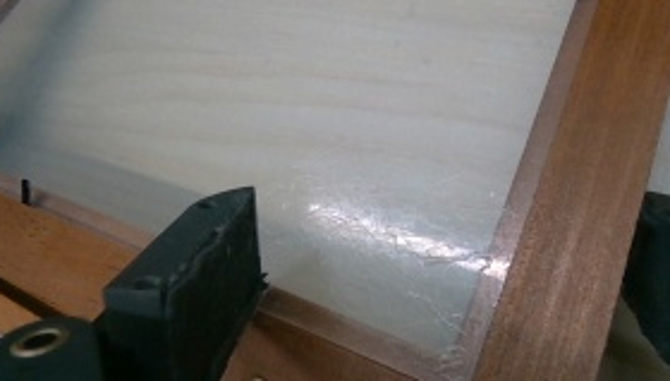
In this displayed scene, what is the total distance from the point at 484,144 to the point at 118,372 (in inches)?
4.12

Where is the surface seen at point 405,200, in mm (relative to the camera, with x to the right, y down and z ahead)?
(20, 3, 145)

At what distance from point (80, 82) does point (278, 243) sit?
13.0cm

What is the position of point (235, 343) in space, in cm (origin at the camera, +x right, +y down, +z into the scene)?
(-1.6, 2.5, 8.6)

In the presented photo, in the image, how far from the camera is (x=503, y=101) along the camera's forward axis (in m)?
0.140

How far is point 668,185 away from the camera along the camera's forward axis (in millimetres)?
115

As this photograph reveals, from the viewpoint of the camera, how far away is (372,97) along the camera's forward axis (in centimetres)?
16.0

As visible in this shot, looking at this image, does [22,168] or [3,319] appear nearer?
[3,319]

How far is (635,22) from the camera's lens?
0.315 feet

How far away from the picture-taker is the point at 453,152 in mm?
142

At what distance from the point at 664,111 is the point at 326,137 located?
9.9cm

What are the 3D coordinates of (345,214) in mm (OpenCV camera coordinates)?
(4, 7, 153)

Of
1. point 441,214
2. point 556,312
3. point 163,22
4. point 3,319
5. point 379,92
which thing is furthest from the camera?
point 163,22

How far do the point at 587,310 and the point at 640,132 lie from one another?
33mm

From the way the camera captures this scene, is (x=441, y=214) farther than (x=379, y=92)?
No

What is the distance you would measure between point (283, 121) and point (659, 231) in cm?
12.3

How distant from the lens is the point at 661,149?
11.7cm

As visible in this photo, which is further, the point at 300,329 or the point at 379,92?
the point at 379,92

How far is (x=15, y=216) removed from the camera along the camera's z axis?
0.144 m

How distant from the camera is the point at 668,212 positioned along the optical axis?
75mm

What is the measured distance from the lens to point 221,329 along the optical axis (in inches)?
3.10

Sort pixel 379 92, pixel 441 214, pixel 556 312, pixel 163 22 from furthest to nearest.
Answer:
pixel 163 22, pixel 379 92, pixel 441 214, pixel 556 312

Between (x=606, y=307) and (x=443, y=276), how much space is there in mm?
59
